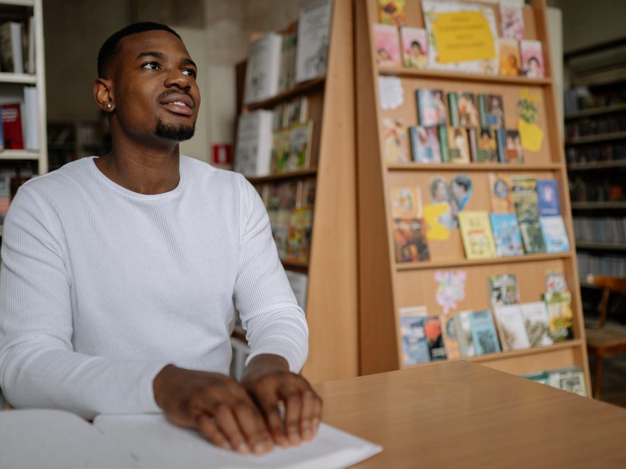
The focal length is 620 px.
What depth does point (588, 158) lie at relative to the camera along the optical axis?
5.99m

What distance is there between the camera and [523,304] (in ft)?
10.1

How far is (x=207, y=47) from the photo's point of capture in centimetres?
471

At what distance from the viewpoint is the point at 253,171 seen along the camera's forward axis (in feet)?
11.5

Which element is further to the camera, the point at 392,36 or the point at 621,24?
the point at 621,24

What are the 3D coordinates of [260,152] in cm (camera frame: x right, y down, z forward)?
(-30, -47, 349)

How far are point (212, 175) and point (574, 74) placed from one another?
6222mm

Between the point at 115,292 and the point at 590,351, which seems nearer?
the point at 115,292

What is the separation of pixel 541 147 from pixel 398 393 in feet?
8.33

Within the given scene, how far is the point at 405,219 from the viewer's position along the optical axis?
2.83 metres

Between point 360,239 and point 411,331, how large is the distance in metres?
0.51

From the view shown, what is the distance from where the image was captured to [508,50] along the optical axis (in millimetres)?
3094

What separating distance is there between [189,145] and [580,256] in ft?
13.0

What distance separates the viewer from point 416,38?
2.87m

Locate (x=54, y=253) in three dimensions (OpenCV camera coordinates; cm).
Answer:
(-50, 4, 119)

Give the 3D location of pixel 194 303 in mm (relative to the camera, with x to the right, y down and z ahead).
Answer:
(-249, 144, 1288)

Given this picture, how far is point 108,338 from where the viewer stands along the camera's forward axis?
4.07 feet

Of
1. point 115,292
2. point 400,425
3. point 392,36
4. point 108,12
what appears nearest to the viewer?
point 400,425

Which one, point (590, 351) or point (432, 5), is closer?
point (432, 5)

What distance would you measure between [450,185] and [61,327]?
7.24 feet

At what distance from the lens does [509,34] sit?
311cm

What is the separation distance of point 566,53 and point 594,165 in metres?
1.49

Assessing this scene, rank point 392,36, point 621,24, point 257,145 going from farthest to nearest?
1. point 621,24
2. point 257,145
3. point 392,36
